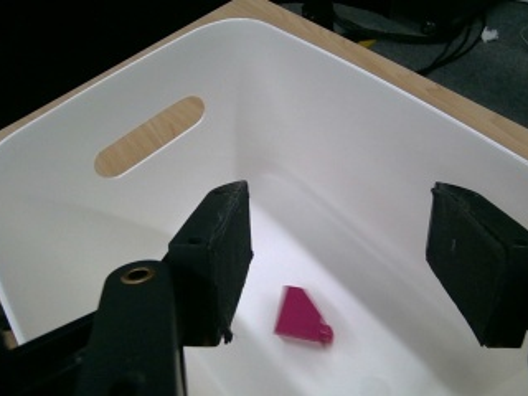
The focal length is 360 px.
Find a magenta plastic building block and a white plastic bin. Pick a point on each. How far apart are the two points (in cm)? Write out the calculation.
Magenta plastic building block: at (301, 324), depth ~ 23.8 cm
White plastic bin: at (342, 149), depth ~ 24.5 cm
Gap across the image ~ 12.0 cm
Depth gap = 24.5 - 23.8 = 0.7 cm
Total distance = sqrt(gap across the image**2 + depth gap**2) = sqrt(12.0**2 + 0.7**2) = 12.0 cm
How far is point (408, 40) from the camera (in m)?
1.49
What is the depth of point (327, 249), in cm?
28.9
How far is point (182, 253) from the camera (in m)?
0.07
